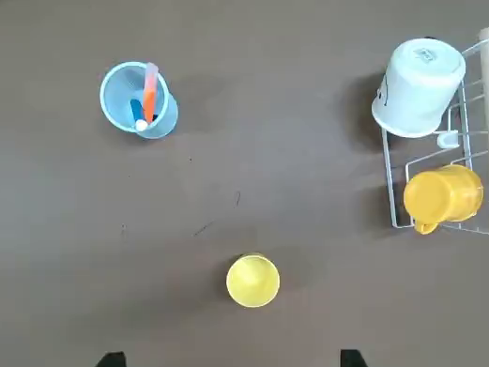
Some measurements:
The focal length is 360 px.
Distance and direction, both horizontal and vertical, from the gripper's aim to the yellow IKEA cup @ (446, 194)? Answer: Right by 23.1 centimeters and up by 5.8 centimeters
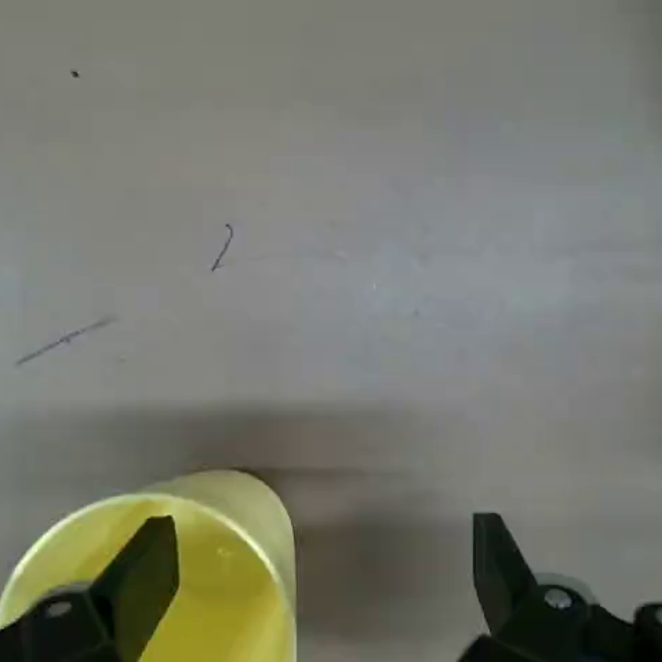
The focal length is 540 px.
Distance and direction, both horizontal and vertical, from the gripper's aim to the yellow IKEA cup? Answer: Left by 3.8 centimeters and down by 5.1 centimeters
